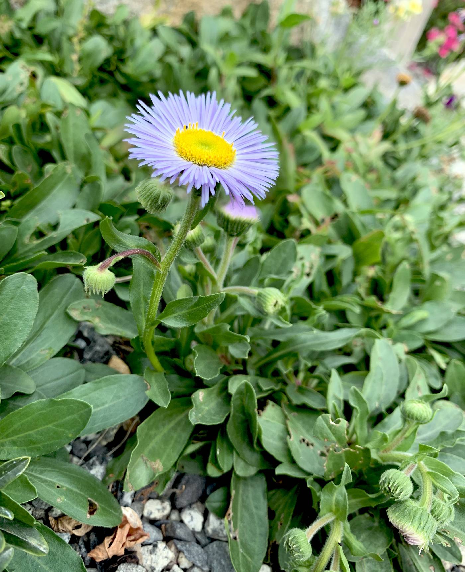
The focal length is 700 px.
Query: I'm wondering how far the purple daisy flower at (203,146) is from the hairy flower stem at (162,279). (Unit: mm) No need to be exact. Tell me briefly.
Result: 44 millimeters
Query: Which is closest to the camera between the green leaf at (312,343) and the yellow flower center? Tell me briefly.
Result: Should be the yellow flower center.
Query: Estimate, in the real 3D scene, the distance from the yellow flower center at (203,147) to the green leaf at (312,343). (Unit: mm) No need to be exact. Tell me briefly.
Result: roughly 93 millimeters
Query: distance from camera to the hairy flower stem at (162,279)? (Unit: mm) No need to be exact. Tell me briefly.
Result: Estimated at 223 millimeters.
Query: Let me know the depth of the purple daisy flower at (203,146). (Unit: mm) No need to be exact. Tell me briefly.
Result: 216 millimeters from the camera.
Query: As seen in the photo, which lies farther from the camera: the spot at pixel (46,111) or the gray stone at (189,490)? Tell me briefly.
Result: The spot at pixel (46,111), by depth.
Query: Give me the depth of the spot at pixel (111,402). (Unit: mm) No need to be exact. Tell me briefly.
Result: Close to 234 millimeters.
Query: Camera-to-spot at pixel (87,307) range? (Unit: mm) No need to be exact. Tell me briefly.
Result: Close to 253 millimeters.
